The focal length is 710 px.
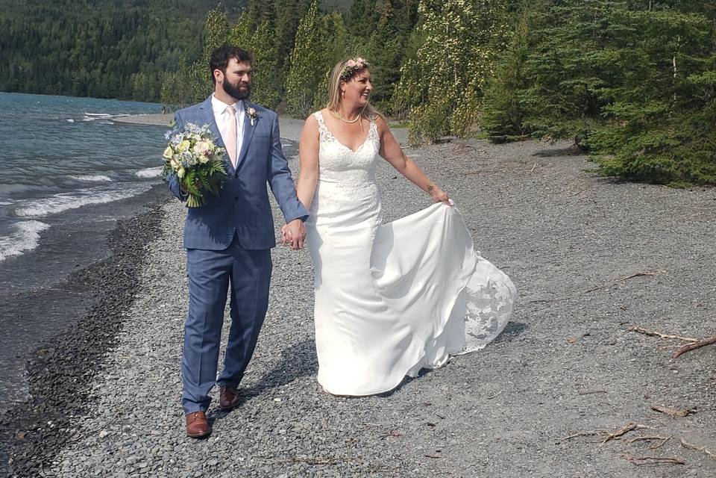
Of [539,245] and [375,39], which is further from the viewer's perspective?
[375,39]

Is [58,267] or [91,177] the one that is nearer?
[58,267]

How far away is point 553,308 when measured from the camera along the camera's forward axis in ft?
24.8

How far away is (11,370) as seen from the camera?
7363 millimetres

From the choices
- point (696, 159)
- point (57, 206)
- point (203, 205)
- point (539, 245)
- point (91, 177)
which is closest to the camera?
point (203, 205)

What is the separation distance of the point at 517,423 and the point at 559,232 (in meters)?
7.58

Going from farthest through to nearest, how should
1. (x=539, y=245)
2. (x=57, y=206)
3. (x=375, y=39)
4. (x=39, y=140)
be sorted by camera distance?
(x=375, y=39) > (x=39, y=140) > (x=57, y=206) > (x=539, y=245)

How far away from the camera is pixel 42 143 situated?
3919 centimetres

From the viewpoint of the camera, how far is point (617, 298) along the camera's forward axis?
7.71m

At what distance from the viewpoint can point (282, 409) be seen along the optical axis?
5.40m

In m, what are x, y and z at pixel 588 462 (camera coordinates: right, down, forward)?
(1.38, 1.34, 4.25)

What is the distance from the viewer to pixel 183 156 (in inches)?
182

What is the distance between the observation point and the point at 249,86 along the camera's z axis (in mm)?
5012

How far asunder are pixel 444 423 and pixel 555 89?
17.9m

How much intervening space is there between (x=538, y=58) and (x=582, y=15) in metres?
1.68

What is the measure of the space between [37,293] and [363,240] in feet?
22.3

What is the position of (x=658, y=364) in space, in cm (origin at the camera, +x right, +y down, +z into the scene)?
(239, 100, 565)

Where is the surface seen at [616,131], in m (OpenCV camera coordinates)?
(5.65, -2.36, 15.52)

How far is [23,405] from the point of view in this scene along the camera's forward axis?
20.9 ft

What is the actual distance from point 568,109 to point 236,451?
18172mm

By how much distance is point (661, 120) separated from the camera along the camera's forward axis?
585 inches

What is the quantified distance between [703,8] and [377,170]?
1186 cm

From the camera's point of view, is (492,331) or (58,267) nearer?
(492,331)
